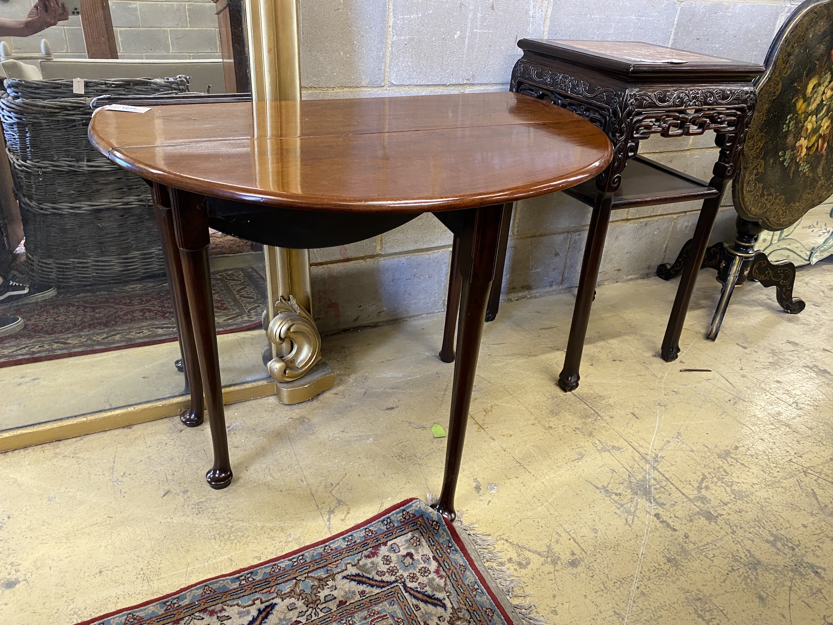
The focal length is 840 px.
[request] How much is the width of the gilded scroll ornament located at (292, 341), in m? Answer in JSON.
[reply] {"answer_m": 0.13}
[request] Judging true size rather than image size, which is larger, the white paper tag located at (126, 108) or the table top located at (360, 150)? Answer in JSON.
[reply] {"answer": "table top"}
[request] Before I go further, how long is the carved chinese hardwood stand located at (629, 119), in m? Answer in JSON.
[reply] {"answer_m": 0.88}
[request] how far away is the carved chinese hardwood stand located at (629, 119) from the table top located at (360, 150)
Answer in m. Answer in JSON.
[reply] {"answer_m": 0.73}
[request] Give me the longest visible dimension of the gilded scroll ornament located at (292, 341). Answer in m. Answer in JSON.
[reply] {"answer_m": 0.22}
